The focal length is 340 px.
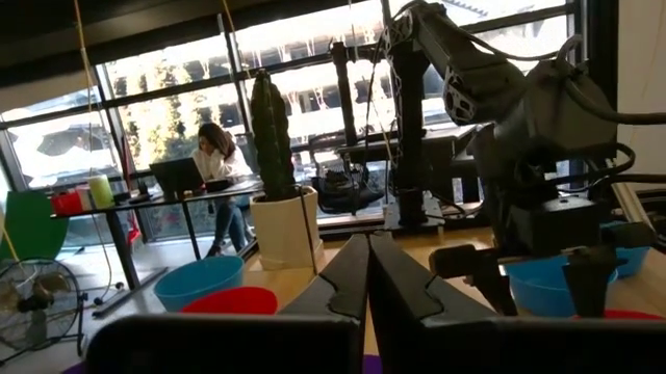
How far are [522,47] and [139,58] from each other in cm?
358.2

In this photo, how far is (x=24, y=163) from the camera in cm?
358.2

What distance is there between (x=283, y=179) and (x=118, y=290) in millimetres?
2878

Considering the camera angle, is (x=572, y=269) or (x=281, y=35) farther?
(x=281, y=35)

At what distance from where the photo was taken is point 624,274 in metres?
0.454

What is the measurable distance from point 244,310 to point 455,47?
404mm

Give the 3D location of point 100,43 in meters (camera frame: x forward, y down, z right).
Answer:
(3.157, -1.399, -2.236)

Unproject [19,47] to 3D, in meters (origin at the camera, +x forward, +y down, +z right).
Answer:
(3.102, -1.331, -2.942)

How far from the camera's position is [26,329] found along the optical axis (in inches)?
79.25

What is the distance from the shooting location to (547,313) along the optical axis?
1.289 ft

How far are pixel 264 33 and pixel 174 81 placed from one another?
1022 mm

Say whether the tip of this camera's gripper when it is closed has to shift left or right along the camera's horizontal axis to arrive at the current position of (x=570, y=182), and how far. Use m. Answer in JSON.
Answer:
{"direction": "right", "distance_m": 0.176}

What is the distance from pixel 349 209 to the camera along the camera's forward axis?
2.732m

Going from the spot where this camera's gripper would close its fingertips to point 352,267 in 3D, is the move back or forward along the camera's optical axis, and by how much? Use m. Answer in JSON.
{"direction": "back", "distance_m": 0.031}

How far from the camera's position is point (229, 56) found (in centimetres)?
317.7

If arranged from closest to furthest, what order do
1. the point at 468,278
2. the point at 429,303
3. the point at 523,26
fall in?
the point at 429,303 < the point at 468,278 < the point at 523,26

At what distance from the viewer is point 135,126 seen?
343.2 centimetres

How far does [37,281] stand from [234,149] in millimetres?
1527

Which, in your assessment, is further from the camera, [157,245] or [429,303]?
[157,245]

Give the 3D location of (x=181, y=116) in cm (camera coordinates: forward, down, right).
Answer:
(337.6, -74.2, -155.7)

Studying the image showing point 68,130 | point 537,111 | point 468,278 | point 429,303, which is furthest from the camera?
point 68,130

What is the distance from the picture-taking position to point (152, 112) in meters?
3.391

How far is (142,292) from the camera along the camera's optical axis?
2678mm

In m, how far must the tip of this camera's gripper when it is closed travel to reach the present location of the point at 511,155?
0.248

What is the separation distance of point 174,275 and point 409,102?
48.0 cm

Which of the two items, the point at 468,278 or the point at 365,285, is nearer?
the point at 365,285

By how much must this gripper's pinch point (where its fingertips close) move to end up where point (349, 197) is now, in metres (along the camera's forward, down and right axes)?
(2.654, 0.043, 0.096)
